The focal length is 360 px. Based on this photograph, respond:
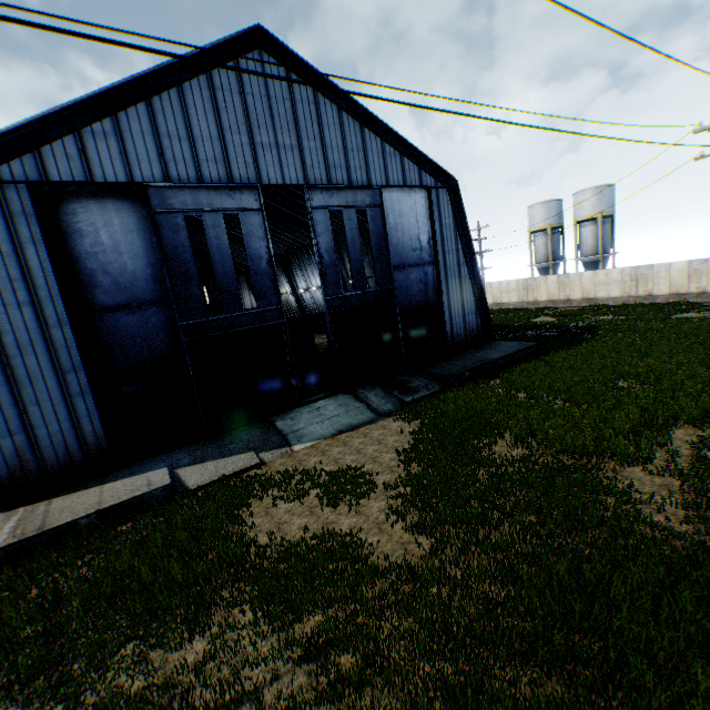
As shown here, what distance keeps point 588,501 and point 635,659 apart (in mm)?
4010

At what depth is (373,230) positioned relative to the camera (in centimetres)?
1948

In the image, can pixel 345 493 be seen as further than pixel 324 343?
No

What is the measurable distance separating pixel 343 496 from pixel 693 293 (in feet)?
122

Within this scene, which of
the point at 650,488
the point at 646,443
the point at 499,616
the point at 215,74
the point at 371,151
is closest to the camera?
the point at 499,616

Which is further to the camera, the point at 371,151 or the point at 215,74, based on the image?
the point at 371,151

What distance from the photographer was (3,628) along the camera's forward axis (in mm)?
7363

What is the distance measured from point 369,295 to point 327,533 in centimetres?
1328

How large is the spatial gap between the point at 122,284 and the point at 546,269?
48.5m

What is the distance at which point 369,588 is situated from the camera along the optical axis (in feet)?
24.0

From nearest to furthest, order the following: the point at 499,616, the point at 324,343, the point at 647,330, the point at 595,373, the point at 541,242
the point at 499,616, the point at 595,373, the point at 647,330, the point at 324,343, the point at 541,242

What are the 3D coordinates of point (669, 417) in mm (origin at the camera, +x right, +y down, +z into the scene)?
(10583, 2109, 11945)

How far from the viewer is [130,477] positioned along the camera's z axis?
12.9 metres

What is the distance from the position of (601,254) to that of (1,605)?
52.2 meters

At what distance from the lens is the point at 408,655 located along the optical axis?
229 inches

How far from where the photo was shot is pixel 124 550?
9.16 m

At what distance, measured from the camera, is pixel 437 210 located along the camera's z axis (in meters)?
22.1

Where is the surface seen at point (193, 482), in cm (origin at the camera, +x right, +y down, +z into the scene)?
(-577, 454, 1268)

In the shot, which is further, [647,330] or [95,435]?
[647,330]

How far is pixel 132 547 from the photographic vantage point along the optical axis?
30.6ft

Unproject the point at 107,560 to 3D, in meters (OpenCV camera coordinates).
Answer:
(-6.36, 5.28, 9.11)

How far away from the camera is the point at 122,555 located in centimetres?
913

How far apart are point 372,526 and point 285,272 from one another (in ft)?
140
